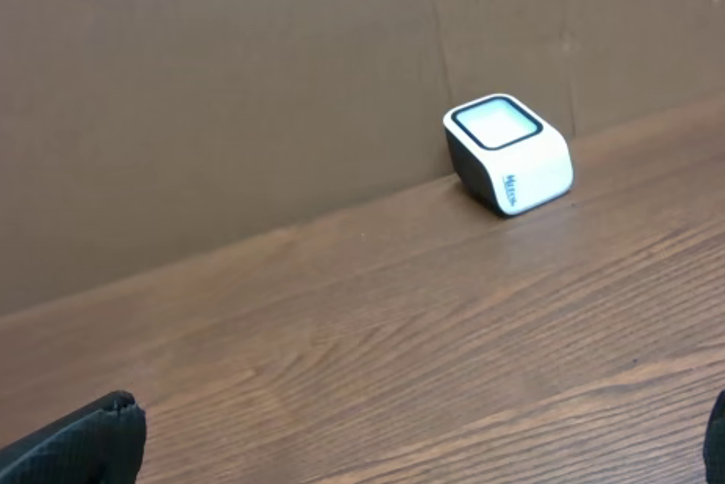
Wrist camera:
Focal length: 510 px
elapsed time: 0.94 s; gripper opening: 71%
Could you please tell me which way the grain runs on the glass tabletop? The surface is not glass; it appears to be brown wood with visible grain.
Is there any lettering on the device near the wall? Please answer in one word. Yes
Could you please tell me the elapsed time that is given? The elapsed time given is 0.94 s.
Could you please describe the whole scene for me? A small white and dark boxy device with a square window on top sits on a brown wood-grain surface, close to a plain brown backdrop. Dark gripper fingertips are partly visible at the lower left and right edges, and the rest of the surface is mostly clear.
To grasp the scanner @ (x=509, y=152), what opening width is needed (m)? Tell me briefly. Edge to edge, the scanner @ (x=509, y=152) spans 0.111 metres.
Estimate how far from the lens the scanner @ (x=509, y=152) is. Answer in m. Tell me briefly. The z-distance from the camera to the scanner @ (x=509, y=152) is 0.491 metres.
